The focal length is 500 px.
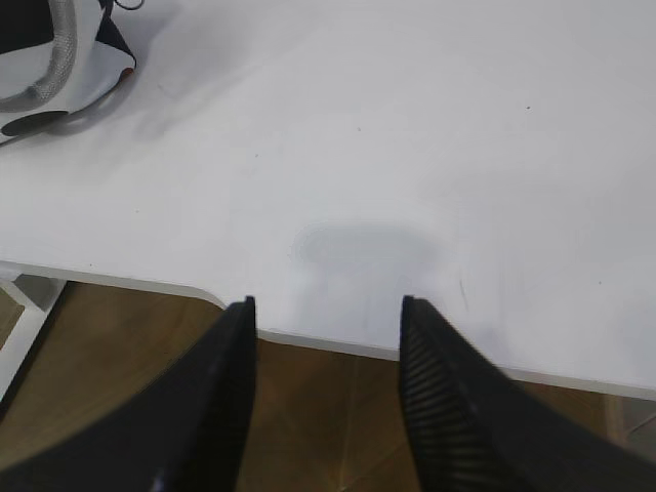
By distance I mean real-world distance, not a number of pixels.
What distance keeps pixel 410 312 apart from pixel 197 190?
33.1 centimetres

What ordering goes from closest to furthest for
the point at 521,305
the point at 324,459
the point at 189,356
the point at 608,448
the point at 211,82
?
the point at 608,448, the point at 189,356, the point at 521,305, the point at 211,82, the point at 324,459

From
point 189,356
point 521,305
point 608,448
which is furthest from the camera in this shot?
point 521,305

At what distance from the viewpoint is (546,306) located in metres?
0.343

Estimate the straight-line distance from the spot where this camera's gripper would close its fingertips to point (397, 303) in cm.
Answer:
23.3

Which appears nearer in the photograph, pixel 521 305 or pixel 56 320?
pixel 521 305

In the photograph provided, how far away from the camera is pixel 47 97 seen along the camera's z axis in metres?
0.400

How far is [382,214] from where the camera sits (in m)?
0.391

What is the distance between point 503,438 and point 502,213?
34.2 centimetres

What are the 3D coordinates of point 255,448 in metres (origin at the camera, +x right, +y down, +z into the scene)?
(-0.161, 0.476, 1.091)

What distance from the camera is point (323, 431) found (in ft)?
3.638

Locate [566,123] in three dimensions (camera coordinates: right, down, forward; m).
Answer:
(0.205, -0.090, 0.440)

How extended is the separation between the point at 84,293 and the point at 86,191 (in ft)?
3.381

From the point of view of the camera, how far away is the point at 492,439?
6.7cm

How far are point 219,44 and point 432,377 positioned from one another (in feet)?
1.646

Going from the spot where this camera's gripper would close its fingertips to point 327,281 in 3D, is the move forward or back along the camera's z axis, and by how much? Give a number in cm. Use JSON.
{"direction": "forward", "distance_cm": 23.8}

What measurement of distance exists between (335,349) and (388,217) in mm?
110

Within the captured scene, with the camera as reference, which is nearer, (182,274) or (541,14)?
(182,274)

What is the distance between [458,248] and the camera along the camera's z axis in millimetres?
371

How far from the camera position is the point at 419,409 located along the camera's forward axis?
101 mm

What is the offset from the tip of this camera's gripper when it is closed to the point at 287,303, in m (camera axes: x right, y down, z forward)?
(-0.029, 0.028, 0.229)

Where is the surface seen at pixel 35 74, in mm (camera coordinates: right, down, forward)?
(-227, -118, 390)

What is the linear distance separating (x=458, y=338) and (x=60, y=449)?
0.222ft

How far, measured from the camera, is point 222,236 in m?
0.385

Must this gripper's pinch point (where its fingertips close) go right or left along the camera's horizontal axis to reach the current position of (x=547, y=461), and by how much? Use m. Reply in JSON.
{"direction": "right", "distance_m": 0.027}

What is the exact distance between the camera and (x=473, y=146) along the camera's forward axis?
1.409ft

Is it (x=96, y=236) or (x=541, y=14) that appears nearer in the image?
(x=96, y=236)
